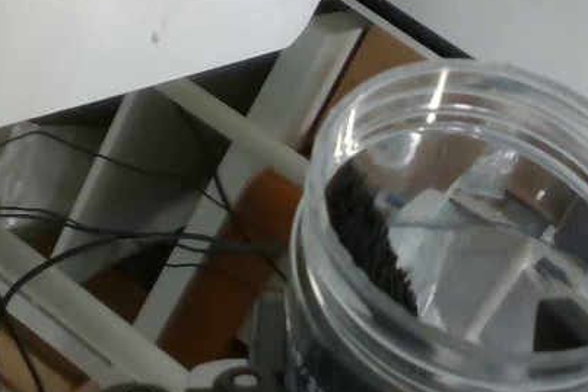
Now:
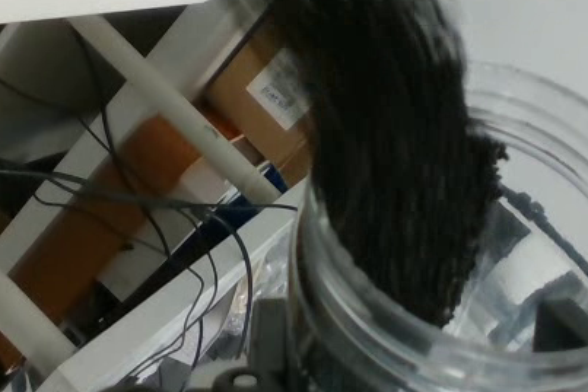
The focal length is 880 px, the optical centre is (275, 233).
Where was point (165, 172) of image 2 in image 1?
[283, 221]
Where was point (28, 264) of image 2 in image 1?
[172, 330]
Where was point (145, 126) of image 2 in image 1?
[256, 181]
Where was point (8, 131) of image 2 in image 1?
[133, 211]
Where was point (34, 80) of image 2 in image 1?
[149, 159]
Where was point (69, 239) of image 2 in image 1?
[204, 302]
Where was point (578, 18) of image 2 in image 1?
out of view
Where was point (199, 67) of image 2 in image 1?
[298, 115]
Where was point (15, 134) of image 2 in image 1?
[140, 213]
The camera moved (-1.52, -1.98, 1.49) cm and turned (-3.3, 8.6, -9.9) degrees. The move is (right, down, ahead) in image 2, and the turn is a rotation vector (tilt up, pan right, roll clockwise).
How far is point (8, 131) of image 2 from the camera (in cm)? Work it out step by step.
In image 1: (133, 211)
Lens distortion: small
Corrected for the turn = (133, 211) rotated by (3.3, -8.6, 9.9) degrees = (4, 122)
Parallax in y = 122 − 131 = -9 px, too small to triangulate
Estimated depth ≈ 158.2 cm
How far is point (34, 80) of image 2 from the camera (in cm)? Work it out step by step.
In image 1: (149, 159)
Lens distortion: small
Corrected for the turn = (149, 159) rotated by (3.3, -8.6, 9.9) degrees = (29, 71)
Parallax in y = 71 − 80 = -9 px, too small to triangulate
Estimated depth ≈ 149.8 cm
